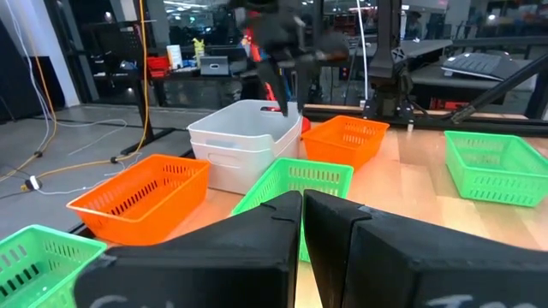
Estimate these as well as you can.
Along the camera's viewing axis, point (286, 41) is 39.2 centimetres out.
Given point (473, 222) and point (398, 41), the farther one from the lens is point (398, 41).
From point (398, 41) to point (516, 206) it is 42.0 centimetres.
